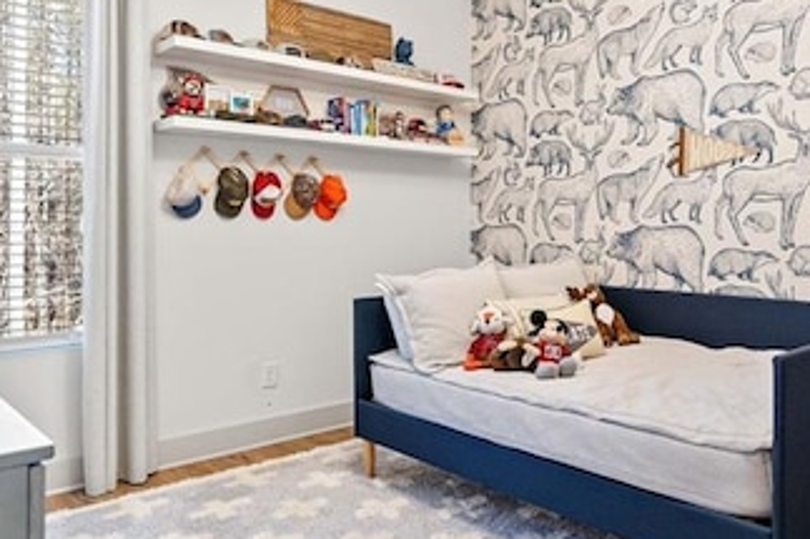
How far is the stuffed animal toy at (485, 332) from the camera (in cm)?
278.9
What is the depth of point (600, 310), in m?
3.22
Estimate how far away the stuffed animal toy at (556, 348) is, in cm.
262.0
